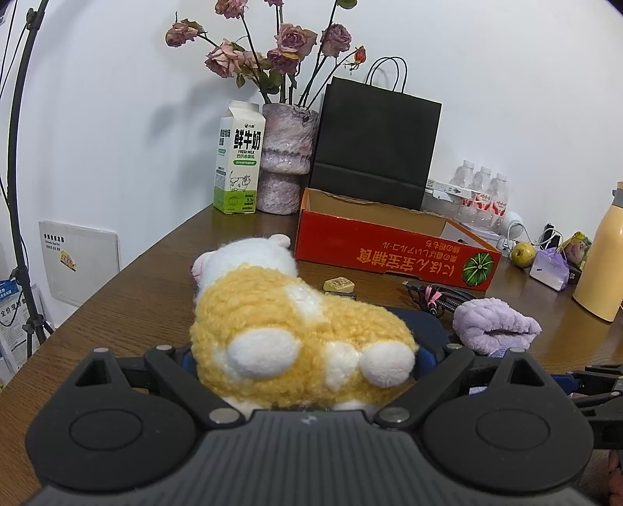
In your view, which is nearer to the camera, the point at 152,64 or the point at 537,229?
the point at 152,64

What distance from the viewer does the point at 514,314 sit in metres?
0.236

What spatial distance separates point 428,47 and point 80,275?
1298 millimetres

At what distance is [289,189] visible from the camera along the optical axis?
1.997 ft

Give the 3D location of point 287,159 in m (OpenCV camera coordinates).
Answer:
(-0.045, -0.204, 0.568)

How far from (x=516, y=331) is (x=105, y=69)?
3.568 feet

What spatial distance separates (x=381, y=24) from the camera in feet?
1.800

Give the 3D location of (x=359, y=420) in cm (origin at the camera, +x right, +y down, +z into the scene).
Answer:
(1.1, 3.6, 5.8)

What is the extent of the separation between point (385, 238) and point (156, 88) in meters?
0.708

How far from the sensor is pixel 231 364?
82mm

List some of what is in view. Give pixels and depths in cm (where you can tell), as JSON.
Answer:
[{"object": "black bag", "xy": [376, 144], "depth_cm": 57.0}, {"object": "yellow flask", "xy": [602, 253]}, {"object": "yellow-and-white plush", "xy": [288, 327], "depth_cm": 8.7}, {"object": "milk carton", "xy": [238, 158], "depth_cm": 53.0}, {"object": "green fruit", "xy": [523, 253], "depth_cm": 59.0}, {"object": "lilac packet", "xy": [549, 269], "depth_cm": 51.4}]

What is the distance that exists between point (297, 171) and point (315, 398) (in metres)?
0.550

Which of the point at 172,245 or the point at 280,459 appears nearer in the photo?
the point at 280,459

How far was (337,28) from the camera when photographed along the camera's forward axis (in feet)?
1.370

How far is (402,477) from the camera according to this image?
3.9cm

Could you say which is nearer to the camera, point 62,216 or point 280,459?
point 280,459

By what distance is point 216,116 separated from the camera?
0.643 m

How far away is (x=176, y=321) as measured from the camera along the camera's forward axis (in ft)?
0.754
